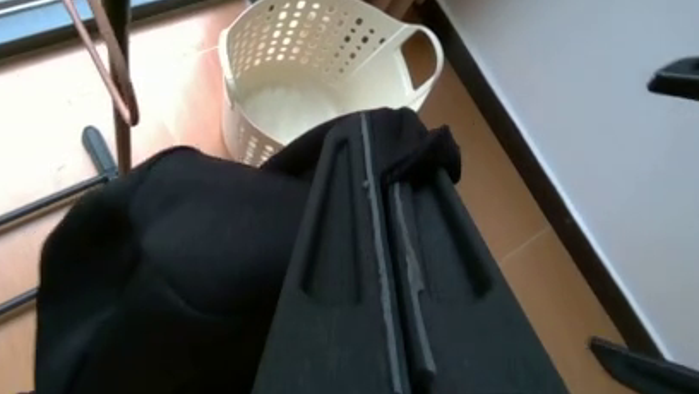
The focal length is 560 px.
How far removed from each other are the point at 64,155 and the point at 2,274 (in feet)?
0.885

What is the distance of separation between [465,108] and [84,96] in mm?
1007

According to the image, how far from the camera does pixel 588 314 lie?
1.508m

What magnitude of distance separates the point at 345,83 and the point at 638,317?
94.3 centimetres

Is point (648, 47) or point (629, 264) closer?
point (648, 47)

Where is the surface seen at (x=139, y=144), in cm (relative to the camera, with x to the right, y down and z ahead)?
(-47.1, -11.8, 123.9)

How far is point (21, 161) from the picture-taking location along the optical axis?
114.5 centimetres

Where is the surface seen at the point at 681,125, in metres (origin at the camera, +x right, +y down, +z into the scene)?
(0.684, -0.148, 1.158)

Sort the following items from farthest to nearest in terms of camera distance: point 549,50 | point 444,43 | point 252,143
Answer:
point 444,43, point 549,50, point 252,143

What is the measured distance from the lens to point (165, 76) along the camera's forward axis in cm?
131.7

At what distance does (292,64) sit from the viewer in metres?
1.361

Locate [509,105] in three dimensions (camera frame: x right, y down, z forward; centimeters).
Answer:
(44.0, -25.3, 153.4)

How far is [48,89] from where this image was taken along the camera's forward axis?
3.971 feet

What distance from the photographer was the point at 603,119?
1.306 metres

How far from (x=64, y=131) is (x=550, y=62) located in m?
1.143

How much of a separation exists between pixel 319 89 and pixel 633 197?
793 mm

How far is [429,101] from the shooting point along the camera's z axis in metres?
1.580

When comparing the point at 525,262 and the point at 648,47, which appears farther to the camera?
the point at 525,262

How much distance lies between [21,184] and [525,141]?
1.232 m

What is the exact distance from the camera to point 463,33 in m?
1.563

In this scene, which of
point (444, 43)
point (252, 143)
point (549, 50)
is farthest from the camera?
point (444, 43)

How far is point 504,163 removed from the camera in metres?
1.591

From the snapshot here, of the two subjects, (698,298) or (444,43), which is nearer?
(698,298)
